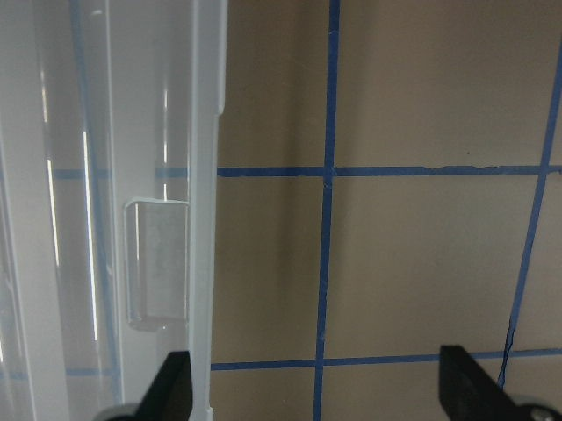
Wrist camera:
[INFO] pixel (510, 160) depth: 17.5 inches
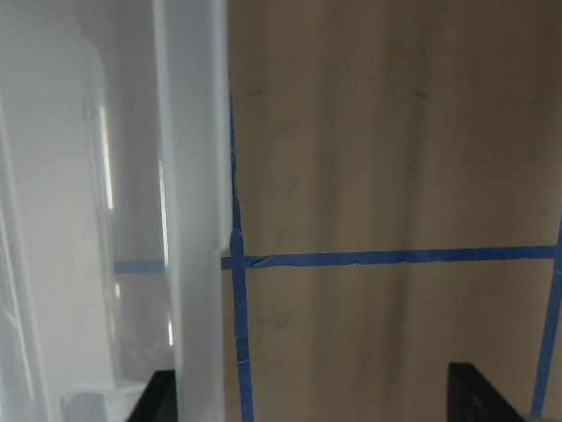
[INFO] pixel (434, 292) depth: 13.1 inches
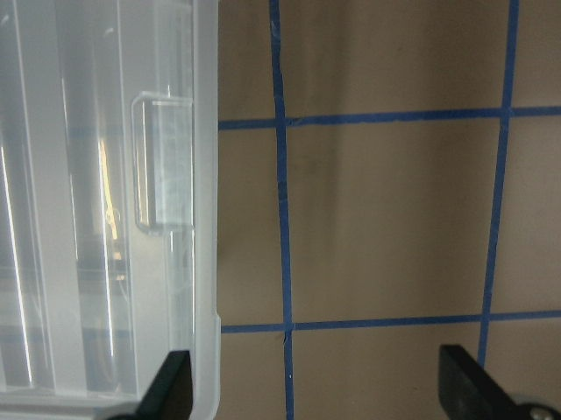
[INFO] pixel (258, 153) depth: 17.2 inches
